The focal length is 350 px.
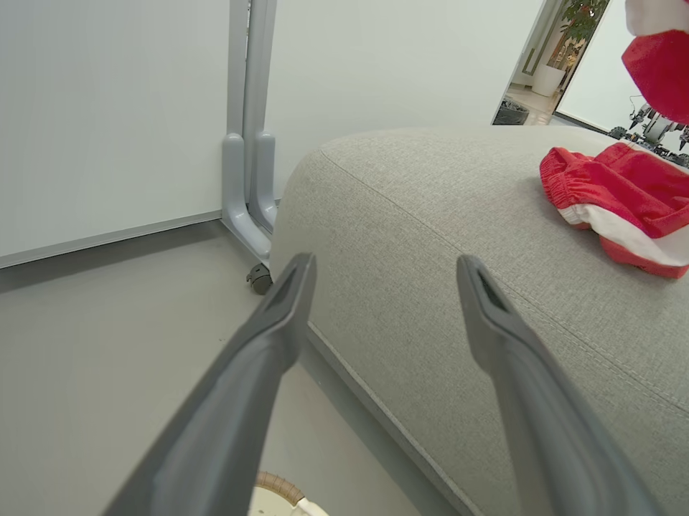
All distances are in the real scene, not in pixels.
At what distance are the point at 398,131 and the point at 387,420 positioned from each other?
392 millimetres

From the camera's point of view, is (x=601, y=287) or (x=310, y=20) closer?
(x=601, y=287)

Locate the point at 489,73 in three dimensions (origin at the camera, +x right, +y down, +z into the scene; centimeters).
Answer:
(47.6, -60.7, 109.1)

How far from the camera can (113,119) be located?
1.714ft

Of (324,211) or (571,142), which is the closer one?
(324,211)

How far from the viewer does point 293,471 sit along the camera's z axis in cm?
45.9

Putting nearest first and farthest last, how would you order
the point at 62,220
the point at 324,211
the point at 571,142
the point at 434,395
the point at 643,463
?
the point at 643,463, the point at 434,395, the point at 324,211, the point at 62,220, the point at 571,142

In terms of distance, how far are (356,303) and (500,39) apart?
1071mm

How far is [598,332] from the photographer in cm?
26.1

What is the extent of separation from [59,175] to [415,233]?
0.516 m

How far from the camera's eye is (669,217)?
270mm

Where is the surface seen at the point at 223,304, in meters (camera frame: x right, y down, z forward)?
(-0.212, 0.082, 0.648)

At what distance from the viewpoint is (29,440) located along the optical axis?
42.9 centimetres

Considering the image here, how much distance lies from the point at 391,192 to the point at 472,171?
11.4cm

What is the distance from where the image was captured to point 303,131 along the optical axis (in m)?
0.755

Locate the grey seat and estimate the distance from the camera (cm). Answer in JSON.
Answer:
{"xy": [419, 229], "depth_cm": 34.7}

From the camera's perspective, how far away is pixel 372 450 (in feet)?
1.629

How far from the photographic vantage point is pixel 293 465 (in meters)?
0.465
